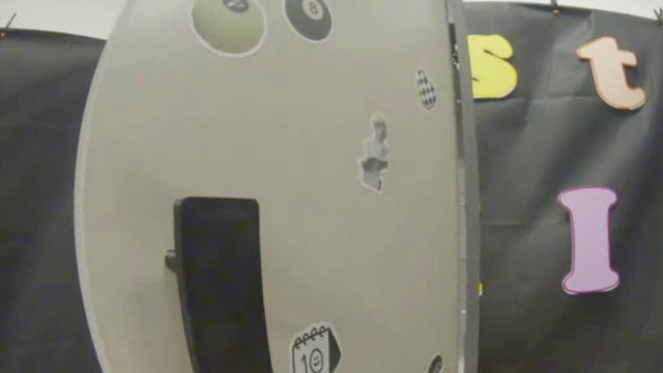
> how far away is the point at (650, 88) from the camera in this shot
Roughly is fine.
The estimated depth of the point at (650, 88) from the camera is 0.69 m.
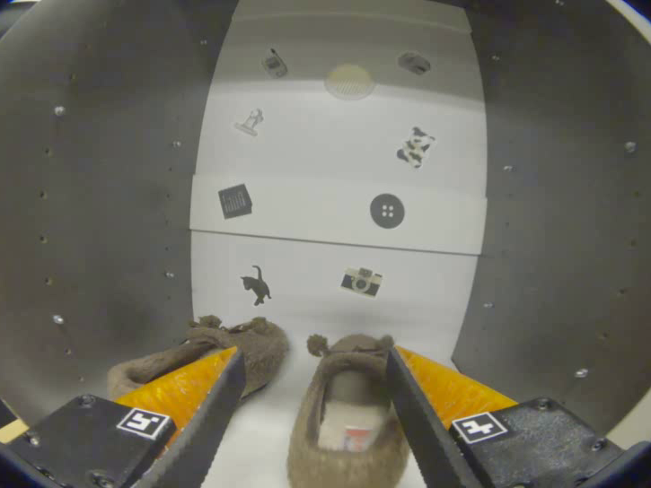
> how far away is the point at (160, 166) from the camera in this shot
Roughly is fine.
The estimated depth of the point at (160, 166) from the camera is 0.24 m.
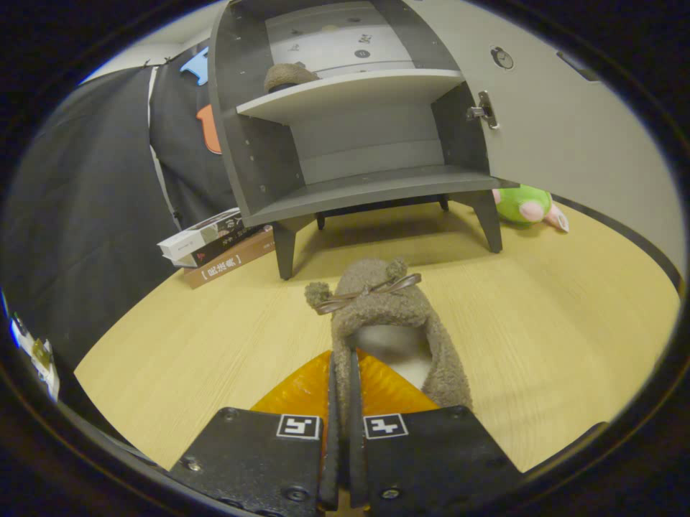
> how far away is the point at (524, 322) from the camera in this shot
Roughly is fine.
The estimated depth of the point at (524, 322) from the camera is 0.18 m.
